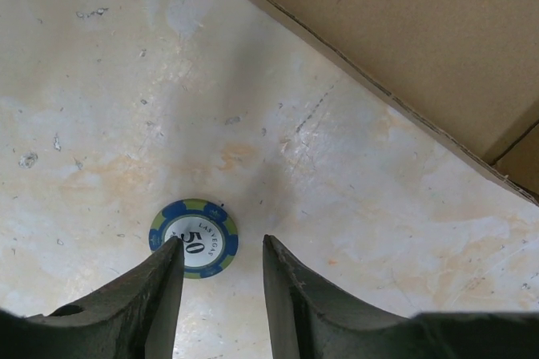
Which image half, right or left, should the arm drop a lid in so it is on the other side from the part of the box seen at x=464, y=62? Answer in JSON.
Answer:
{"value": "left"}
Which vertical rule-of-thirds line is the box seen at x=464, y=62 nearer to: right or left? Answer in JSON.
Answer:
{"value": "right"}
